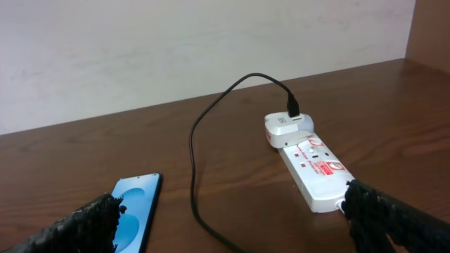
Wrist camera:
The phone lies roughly 0.275 m from the fingertips.
